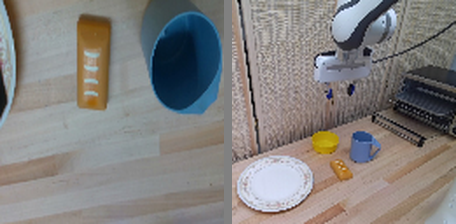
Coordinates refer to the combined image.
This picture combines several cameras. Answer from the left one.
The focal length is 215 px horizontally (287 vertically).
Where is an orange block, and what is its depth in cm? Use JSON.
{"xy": [93, 62], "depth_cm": 29.6}
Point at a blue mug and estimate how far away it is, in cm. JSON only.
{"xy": [182, 63], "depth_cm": 29.6}
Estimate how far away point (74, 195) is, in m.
0.40
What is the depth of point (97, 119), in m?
0.35
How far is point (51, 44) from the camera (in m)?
0.31
